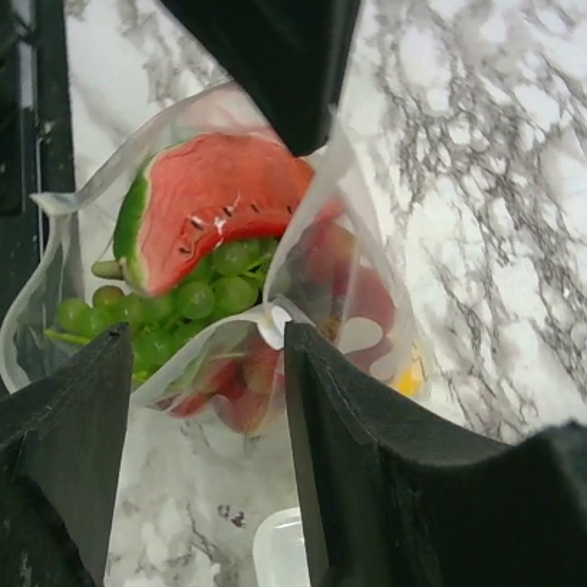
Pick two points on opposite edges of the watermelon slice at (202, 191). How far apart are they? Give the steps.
True size ≈ 4.9 cm
Edge pixels: (179, 144), (226, 240)
Apparent size = sqrt((226 - 179)^2 + (240 - 144)^2) = 107 px
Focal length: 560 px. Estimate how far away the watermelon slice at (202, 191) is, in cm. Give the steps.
Distance = focal length * true size / apparent size = 560 * 4.9 / 107 = 25.6 cm
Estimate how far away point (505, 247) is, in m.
0.487
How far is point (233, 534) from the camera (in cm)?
37.9
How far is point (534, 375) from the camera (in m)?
0.441
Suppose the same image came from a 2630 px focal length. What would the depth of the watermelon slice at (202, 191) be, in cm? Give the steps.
Distance = focal length * true size / apparent size = 2630 * 4.9 / 107 = 120.4 cm
